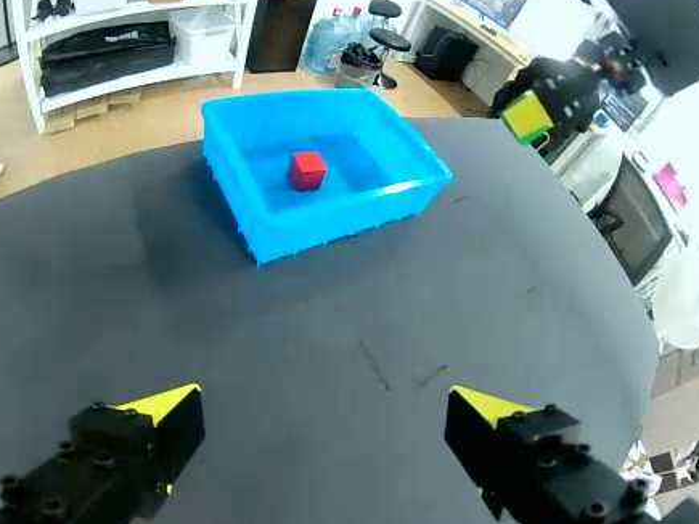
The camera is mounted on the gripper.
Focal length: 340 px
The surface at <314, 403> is 0.0 centimeters above the work surface.
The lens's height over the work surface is 26.1 centimeters.
